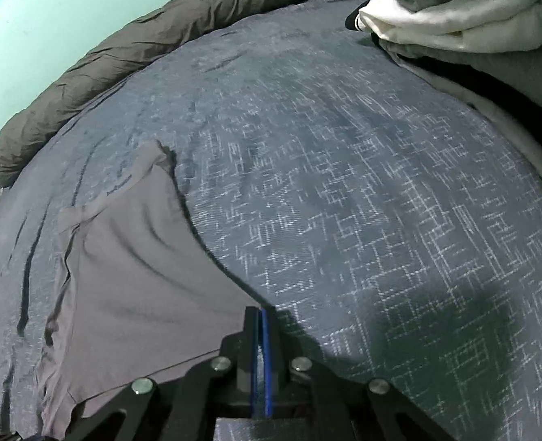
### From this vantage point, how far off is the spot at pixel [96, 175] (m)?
0.297

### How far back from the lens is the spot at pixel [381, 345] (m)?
0.095

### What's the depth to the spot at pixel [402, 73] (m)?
0.216

